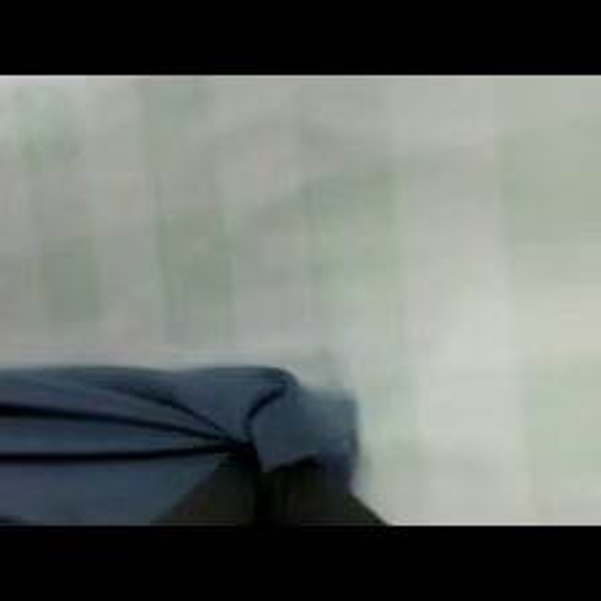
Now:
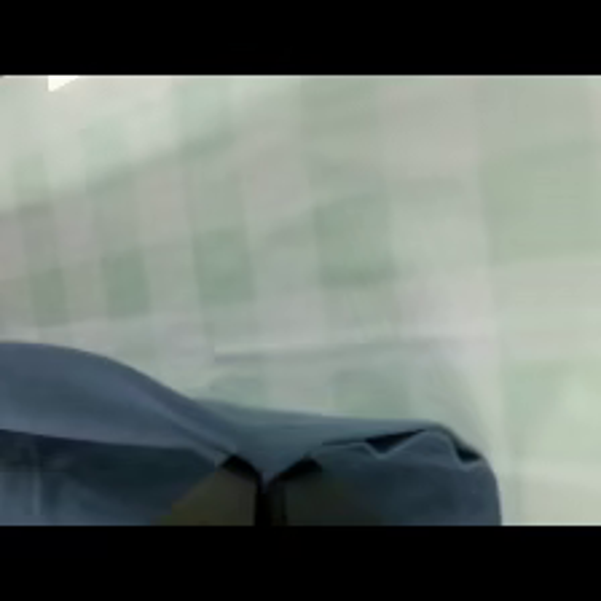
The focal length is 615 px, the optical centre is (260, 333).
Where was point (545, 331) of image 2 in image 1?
[561, 323]
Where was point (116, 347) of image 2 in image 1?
[54, 361]
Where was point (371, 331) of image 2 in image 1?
[365, 331]
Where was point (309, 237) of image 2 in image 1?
[294, 230]
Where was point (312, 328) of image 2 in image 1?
[296, 330]
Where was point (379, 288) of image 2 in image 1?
[375, 284]
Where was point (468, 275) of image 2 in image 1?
[475, 266]
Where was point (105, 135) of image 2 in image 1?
[46, 121]
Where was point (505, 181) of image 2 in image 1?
[515, 167]
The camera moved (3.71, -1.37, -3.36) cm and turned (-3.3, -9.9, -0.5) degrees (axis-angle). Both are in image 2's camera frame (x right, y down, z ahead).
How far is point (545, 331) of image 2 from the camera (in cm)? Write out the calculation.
Match in image 1: (561, 323)
Lens distortion: small
With the camera's turn undone = (561, 323) rotated by (3.3, 9.9, 0.5) degrees = (708, 288)
Shift in x = 708 - 545 = 163 px
Pixels from centre = 708 - 260 = 448 px
Depth = (focal length · move right - pixels from centre · move ahead) / shift = (615 · 3.71 - 448 · (-3.36)) / 163 = (2281.65 - (-1505.28)) / 163 = 3786.93 / 163 = 23.2 cm
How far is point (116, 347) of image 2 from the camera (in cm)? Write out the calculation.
Match in image 1: (54, 361)
Lens distortion: small
With the camera's turn undone = (54, 361) rotated by (3.3, 9.9, 0.5) degrees = (167, 324)
Shift in x = 167 - 116 = 51 px
Pixels from centre = 167 - 260 = -93 px
Depth = (focal length · move right - pixels from centre · move ahead) / shift = (615 · 3.71 - (-93) · (-3.36)) / 51 = (2281.65 - 312.48) / 51 = 1969.17 / 51 = 38.6 cm
